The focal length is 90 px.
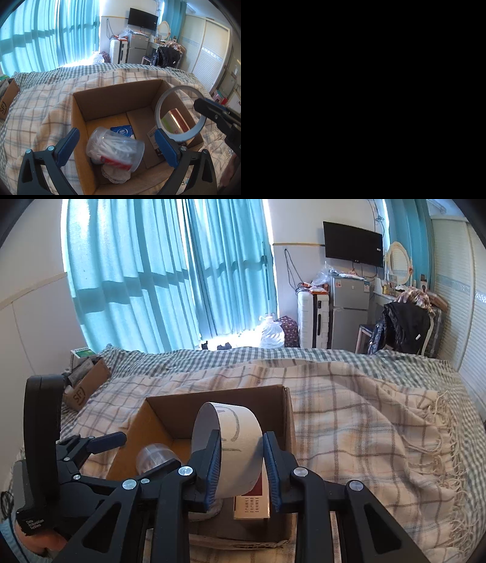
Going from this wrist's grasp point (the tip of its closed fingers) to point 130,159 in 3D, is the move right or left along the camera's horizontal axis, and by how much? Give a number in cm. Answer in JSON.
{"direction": "right", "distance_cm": 2.1}

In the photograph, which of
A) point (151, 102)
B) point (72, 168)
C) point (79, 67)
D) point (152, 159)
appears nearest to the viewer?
point (72, 168)

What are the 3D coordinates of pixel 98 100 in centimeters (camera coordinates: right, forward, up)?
(-3.9, 19.4, 0.6)

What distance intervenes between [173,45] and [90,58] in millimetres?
1378

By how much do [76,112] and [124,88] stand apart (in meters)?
0.109

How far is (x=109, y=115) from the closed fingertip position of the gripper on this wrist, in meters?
0.126

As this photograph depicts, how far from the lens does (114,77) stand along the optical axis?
13.68 inches

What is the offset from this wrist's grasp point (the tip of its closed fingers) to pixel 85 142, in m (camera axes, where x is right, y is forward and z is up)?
(-0.063, 0.039, -0.046)

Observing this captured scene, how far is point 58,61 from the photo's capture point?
165.6 cm

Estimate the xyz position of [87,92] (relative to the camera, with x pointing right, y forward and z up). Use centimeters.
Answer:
(-5.7, 17.0, 1.9)

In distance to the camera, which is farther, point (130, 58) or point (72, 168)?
point (130, 58)

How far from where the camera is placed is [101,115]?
24.2cm

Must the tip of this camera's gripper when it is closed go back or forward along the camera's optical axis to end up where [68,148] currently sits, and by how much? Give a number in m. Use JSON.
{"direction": "back", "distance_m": 0.057}

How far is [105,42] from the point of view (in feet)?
5.608

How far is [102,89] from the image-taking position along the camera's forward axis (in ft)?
0.586

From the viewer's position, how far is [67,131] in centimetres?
20.3

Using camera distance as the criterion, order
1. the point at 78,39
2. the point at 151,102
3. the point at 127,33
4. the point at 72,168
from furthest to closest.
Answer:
the point at 78,39 → the point at 127,33 → the point at 151,102 → the point at 72,168

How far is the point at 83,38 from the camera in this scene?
5.157ft

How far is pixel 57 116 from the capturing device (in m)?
0.202

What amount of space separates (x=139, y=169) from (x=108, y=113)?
16.3 centimetres

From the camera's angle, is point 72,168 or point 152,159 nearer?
point 72,168

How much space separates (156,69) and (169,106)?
1.057 feet

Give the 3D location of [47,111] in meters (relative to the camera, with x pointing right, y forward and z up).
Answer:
(-0.213, 0.224, -0.027)

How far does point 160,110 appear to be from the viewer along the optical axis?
0.241 m

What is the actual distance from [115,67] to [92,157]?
0.402 meters

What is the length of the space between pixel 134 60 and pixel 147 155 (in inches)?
74.77
